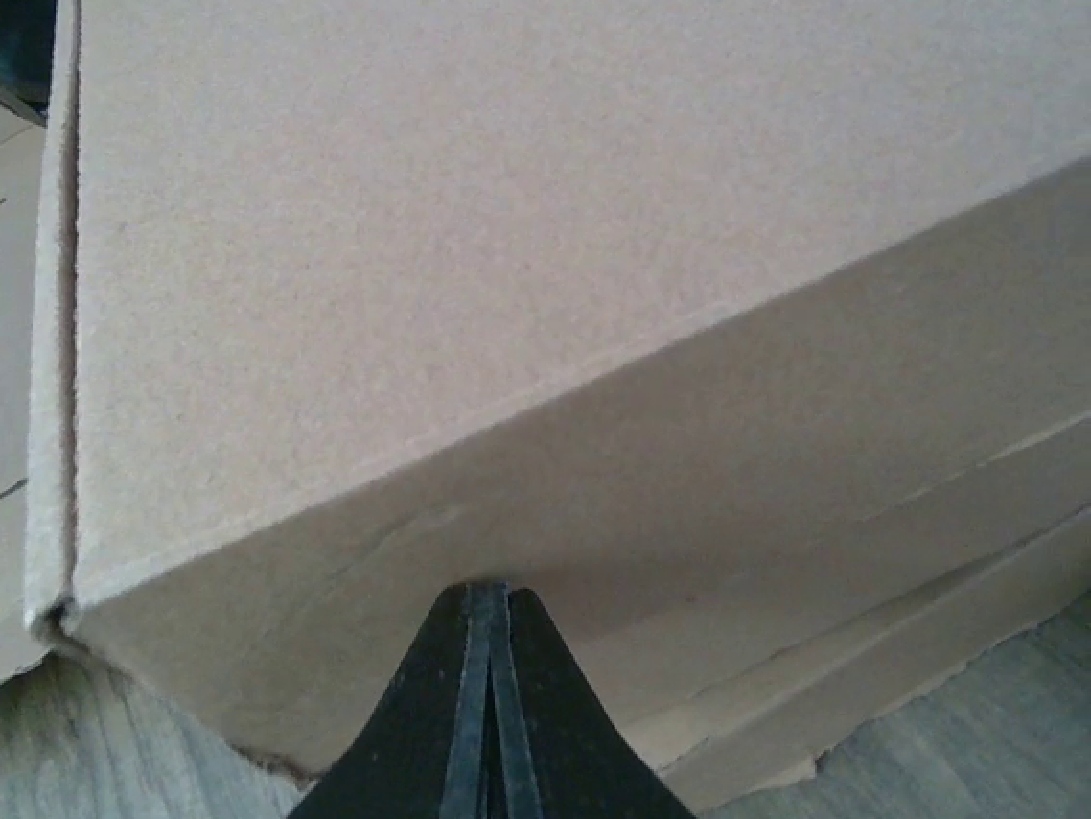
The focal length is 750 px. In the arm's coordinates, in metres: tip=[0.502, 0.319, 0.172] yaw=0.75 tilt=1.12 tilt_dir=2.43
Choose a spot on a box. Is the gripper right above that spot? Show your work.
Box: at (620, 261)
Spot straight below the gripper: (486, 632)
Error right in the image ≈ 0.023 m
Error up in the image ≈ 0.032 m
Image right, in the arm's axes = (cos(yaw), sin(yaw)) = (cos(0.75), sin(0.75)) = (0.732, 0.682)
Image up, in the arm's axes = (-sin(yaw), cos(yaw)) = (-0.682, 0.732)
Move = error right · image right + error up · image up = 0.023 · (0.732, 0.682) + 0.032 · (-0.682, 0.732) = (-0.005, 0.039) m
New position = tip + move = (0.502, 0.319) + (-0.005, 0.039) = (0.497, 0.358) m
Length of the move = √((-0.005)² + 0.039²) = 0.039 m
Lined up (within 0.02 m)? 0.039 ≥ 0.02, so no
